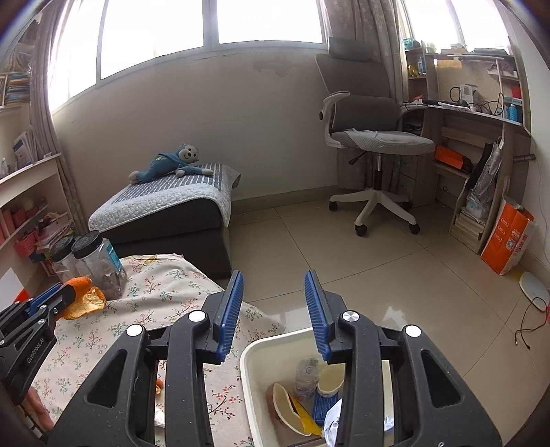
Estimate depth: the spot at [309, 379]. 31.3 cm
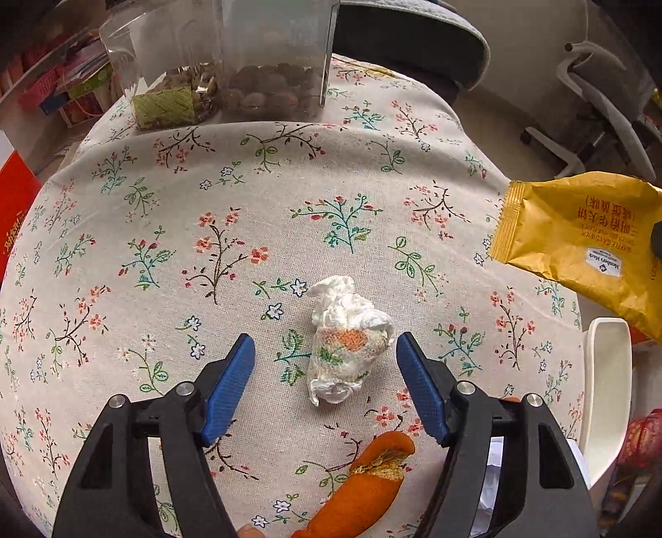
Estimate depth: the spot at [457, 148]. 18.7 cm
